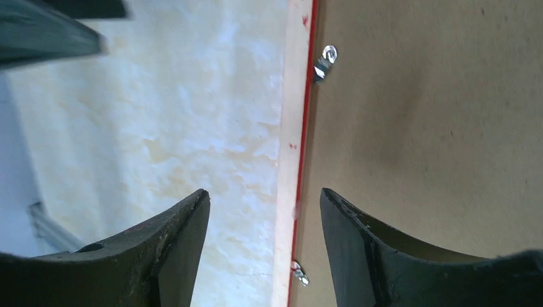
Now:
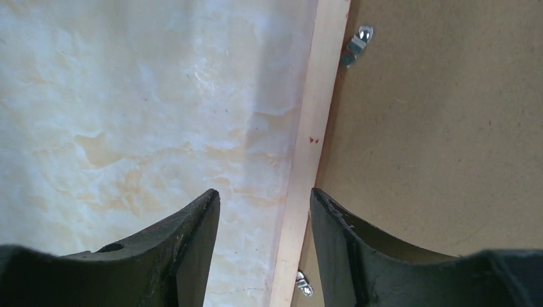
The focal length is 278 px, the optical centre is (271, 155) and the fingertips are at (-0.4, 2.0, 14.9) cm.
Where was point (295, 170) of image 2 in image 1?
[286, 172]
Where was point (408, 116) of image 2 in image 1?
[375, 126]
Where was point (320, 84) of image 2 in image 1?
[292, 99]
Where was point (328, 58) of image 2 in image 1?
[295, 78]
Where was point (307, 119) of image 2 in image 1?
[285, 128]
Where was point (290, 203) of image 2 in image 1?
[281, 200]
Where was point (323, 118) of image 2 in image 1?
[298, 127]
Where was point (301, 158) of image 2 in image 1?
[285, 162]
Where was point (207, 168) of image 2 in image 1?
[226, 167]
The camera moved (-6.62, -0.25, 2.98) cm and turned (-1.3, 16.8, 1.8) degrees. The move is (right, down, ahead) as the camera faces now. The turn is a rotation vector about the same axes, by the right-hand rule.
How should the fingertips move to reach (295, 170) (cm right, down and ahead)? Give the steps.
Same point in image 1: (286, 172)
Lens distortion: small
Without the rotation = (286, 172) rotated by (1.3, -16.8, -1.8) degrees = (204, 167)
Shift in x = 204 - 295 = -91 px
Pixels from centre = 204 - 271 = -67 px
Depth = (focal length · move right - pixels from centre · move ahead) / shift = (278 · (-6.62) - (-67) · 2.98) / (-91) = (-1840.36 - (-199.66)) / (-91) = -1640.7 / (-91) = 18.0 cm
Right of the camera = (x - centre x) · depth / focal length = (295 - 271) · 18.0 / 278 = 1.6 cm
Down from the camera = (y - centre y) · depth / focal length = (170 - 155) · 18.0 / 278 = 1.0 cm
Offset = (right, down, depth) - fingertips = (1.6, 1.0, 18.0) - (-0.4, 2.0, 14.9) = (2.0, -1.0, 3.1) cm
Would closing now pinch that exact spot? no
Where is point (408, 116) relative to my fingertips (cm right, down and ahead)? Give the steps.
Same point in image 1: (375, 126)
Lens distortion: small
Without the rotation = (375, 126) rotated by (1.3, -16.8, -1.8) degrees = (288, 120)
Shift in x = 288 - 408 = -120 px
Pixels from centre = 288 - 271 = 17 px
Depth = (focal length · move right - pixels from centre · move ahead) / shift = (278 · (-6.62) - 17 · 2.98) / (-120) = (-1840.36 - 50.66) / (-120) = -1891.02 / (-120) = 15.8 cm
Right of the camera = (x - centre x) · depth / focal length = (408 - 271) · 15.8 / 278 = 7.8 cm
Down from the camera = (y - centre y) · depth / focal length = (116 - 155) · 15.8 / 278 = -2.2 cm
Offset = (right, down, depth) - fingertips = (7.8, -2.2, 15.8) - (-0.4, 2.0, 14.9) = (8.2, -4.2, 0.9) cm
Would closing now pinch that exact spot? no
